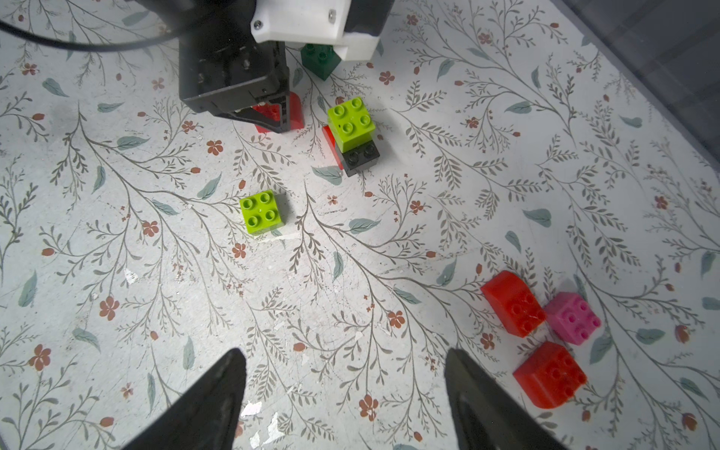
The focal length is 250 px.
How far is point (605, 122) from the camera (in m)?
0.295
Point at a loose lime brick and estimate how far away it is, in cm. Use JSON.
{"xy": [261, 212], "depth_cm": 23.4}
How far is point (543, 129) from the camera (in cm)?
28.9
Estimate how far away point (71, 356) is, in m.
0.222
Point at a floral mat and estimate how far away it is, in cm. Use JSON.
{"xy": [116, 252], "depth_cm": 23.9}
